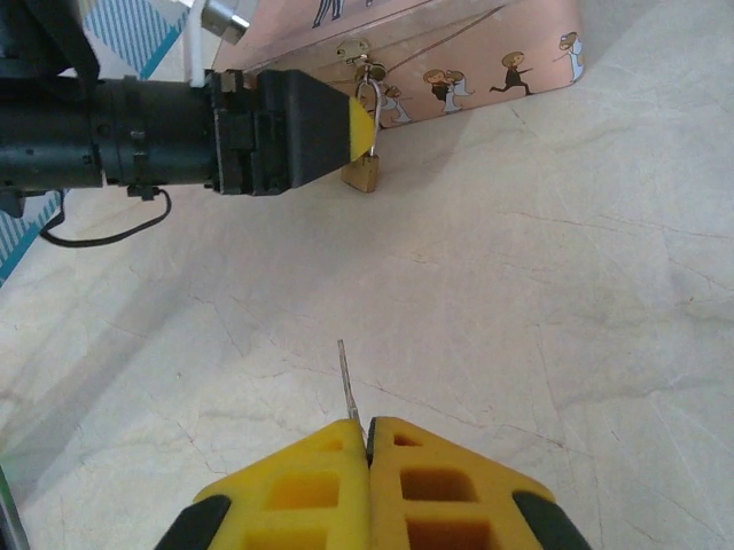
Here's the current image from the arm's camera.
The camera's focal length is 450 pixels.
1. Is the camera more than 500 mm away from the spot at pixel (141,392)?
No.
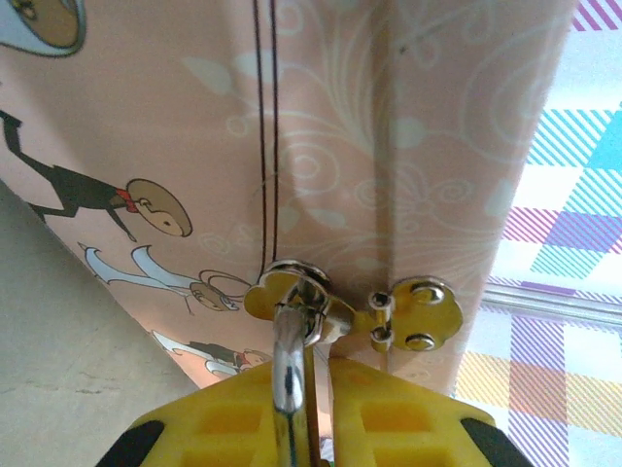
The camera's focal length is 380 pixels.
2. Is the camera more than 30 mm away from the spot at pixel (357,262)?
Yes.
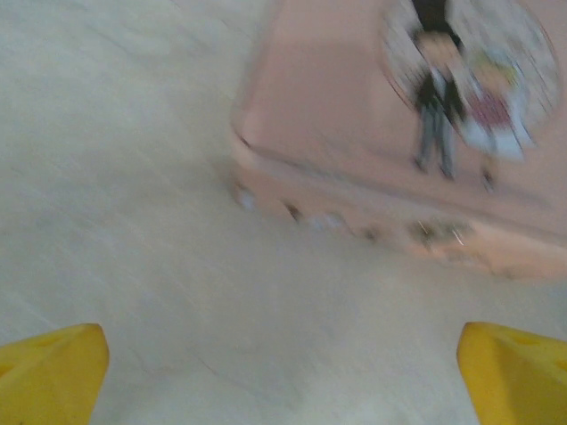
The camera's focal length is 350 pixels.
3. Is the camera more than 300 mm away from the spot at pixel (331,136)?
No.
